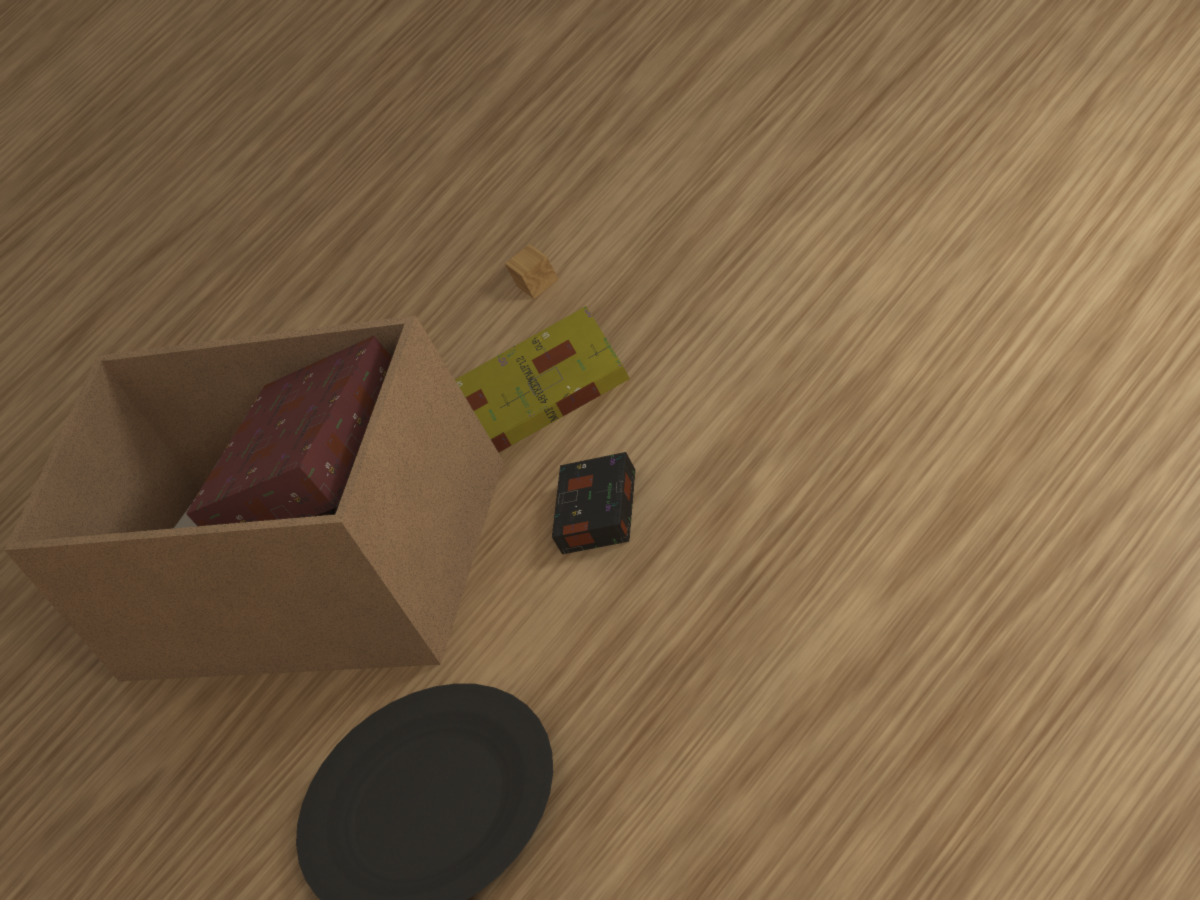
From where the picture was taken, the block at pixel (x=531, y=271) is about 8.0 feet away.
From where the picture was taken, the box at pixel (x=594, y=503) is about 7.1 feet away.
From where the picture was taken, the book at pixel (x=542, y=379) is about 7.6 feet away.
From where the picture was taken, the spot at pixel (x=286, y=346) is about 7.2 feet away.
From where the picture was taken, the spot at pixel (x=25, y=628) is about 7.9 feet away.
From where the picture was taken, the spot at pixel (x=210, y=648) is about 7.2 feet away.
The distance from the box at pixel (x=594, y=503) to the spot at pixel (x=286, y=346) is 1.1 feet.
